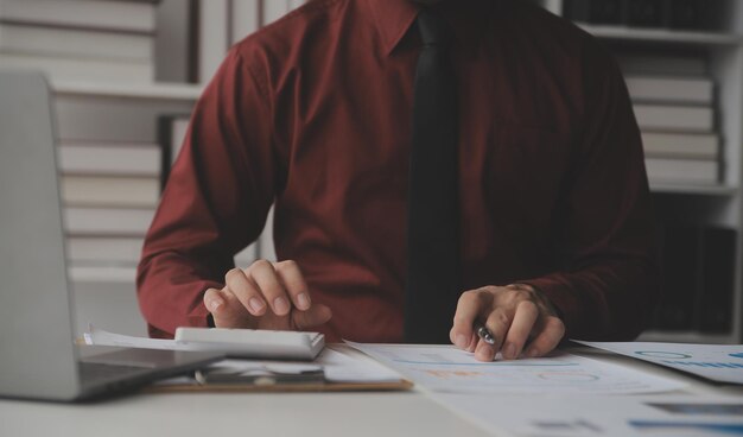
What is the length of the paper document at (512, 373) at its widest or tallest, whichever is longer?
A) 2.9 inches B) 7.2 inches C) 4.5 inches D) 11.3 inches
D
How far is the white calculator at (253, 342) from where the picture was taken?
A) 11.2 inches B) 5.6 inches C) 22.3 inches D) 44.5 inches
D
